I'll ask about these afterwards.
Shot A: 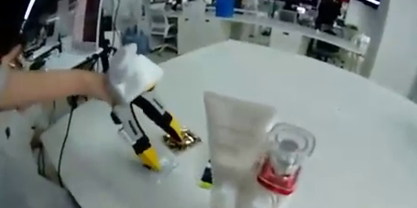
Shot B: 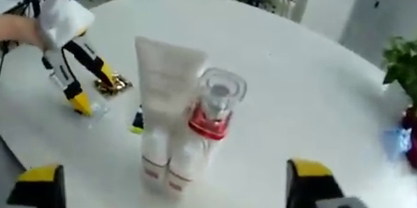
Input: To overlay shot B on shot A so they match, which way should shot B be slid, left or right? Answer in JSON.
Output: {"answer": "right"}
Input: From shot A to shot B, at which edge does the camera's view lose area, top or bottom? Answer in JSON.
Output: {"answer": "top"}
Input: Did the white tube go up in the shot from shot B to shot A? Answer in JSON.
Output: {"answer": "no"}
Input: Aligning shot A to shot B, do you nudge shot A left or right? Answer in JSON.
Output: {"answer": "left"}
